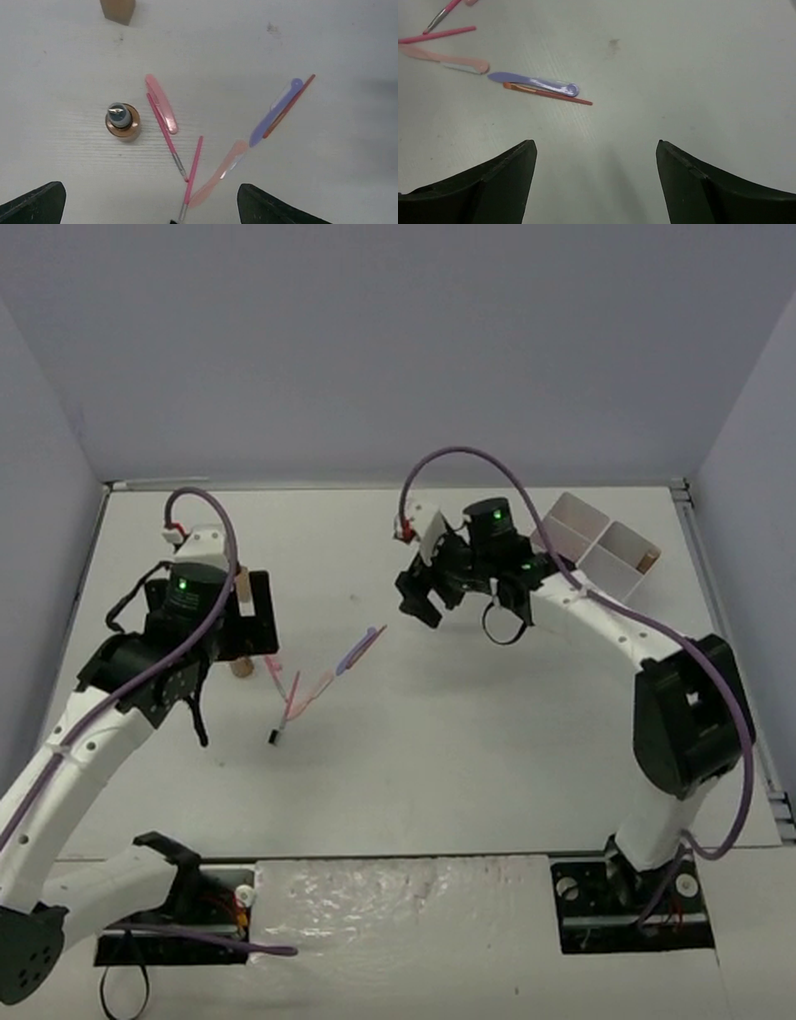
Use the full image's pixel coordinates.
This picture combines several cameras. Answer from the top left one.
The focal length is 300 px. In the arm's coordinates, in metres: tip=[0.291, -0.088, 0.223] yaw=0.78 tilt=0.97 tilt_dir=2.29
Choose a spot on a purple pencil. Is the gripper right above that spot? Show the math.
Purple pencil: at (273, 114)
Where the gripper would land: (143, 184)
Gap right in the picture ≈ 0.161 m
Gap up in the picture ≈ 0.086 m
Picture right, in the arm's axes = (cos(yaw), sin(yaw)) = (cos(0.78), sin(0.78)) = (0.711, 0.703)
Picture up, in the arm's axes = (-sin(yaw), cos(yaw)) = (-0.703, 0.711)
Move = gap right · picture right + gap up · picture up = 0.161 · (0.711, 0.703) + 0.086 · (-0.703, 0.711) = (0.054, 0.174) m
Target = tip + move = (0.291, -0.088) + (0.054, 0.174) = (0.345, 0.086) m
Distance to move = √(0.054² + 0.174²) = 0.182 m
Lined up (within 0.02 m)? 0.182 ≥ 0.02, so no
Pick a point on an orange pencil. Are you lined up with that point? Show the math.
Orange pencil: at (292, 103)
Where the gripper would land: (143, 184)
Gap right in the picture ≈ 0.187 m
Gap up in the picture ≈ 0.101 m
Picture right, in the arm's axes = (cos(yaw), sin(yaw)) = (cos(0.78), sin(0.78)) = (0.711, 0.703)
Picture up, in the arm's axes = (-sin(yaw), cos(yaw)) = (-0.703, 0.711)
Move = gap right · picture right + gap up · picture up = 0.187 · (0.711, 0.703) + 0.101 · (-0.703, 0.711) = (0.062, 0.203) m
Target = tip + move = (0.291, -0.088) + (0.062, 0.203) = (0.353, 0.115) m
Distance to move = √(0.062² + 0.203²) = 0.212 m
Lined up (within 0.02 m)? 0.212 ≥ 0.02, so no
